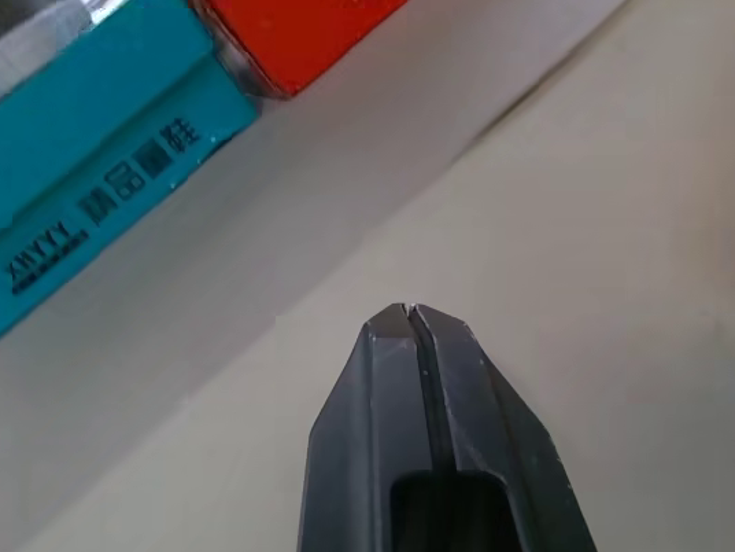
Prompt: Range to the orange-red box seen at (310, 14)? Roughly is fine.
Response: 30 centimetres

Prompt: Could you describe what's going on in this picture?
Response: A dark gripper with tapered jaws reaches in from the bottom over a plain, pale surface. Packaging sits in the upper left, and a soft shadow runs diagonally across the view.

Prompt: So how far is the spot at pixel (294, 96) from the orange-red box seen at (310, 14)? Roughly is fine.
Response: 4 centimetres

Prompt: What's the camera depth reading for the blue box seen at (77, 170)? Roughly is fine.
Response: 29 centimetres

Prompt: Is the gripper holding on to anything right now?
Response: No, it appears to be empty.

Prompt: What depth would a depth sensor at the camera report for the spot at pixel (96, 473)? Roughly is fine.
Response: 18 centimetres

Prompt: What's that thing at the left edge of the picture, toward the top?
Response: A teal box with dark printed lettering

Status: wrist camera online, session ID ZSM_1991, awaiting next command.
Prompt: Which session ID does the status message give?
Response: The session ID is ZSM_1991.

